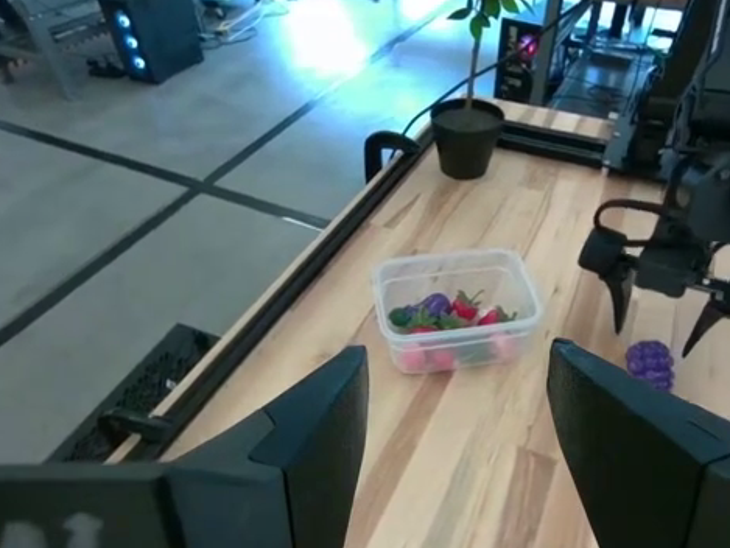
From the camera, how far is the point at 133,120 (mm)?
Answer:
The point at 133,120 appears at a camera distance of 3018 mm.
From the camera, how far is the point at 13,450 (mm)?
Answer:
The point at 13,450 appears at a camera distance of 1468 mm.
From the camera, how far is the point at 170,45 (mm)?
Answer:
The point at 170,45 appears at a camera distance of 3430 mm.
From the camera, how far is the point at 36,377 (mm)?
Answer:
The point at 36,377 appears at a camera distance of 1656 mm.
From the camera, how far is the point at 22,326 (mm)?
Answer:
The point at 22,326 appears at a camera distance of 1826 mm.
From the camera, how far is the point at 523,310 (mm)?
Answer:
The point at 523,310 appears at a camera distance of 551 mm.
